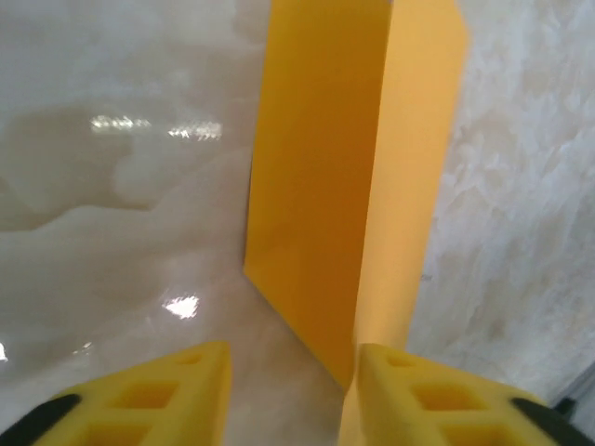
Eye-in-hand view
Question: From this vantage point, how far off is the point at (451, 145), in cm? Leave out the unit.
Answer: 16.8

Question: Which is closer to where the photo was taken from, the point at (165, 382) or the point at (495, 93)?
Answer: point at (165, 382)

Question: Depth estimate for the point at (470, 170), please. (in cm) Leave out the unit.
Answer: 18.3

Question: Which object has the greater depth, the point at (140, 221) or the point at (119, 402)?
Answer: point at (140, 221)

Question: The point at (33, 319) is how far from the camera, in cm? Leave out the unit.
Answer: 8.9

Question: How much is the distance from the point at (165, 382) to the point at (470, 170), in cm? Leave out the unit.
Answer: 17.1

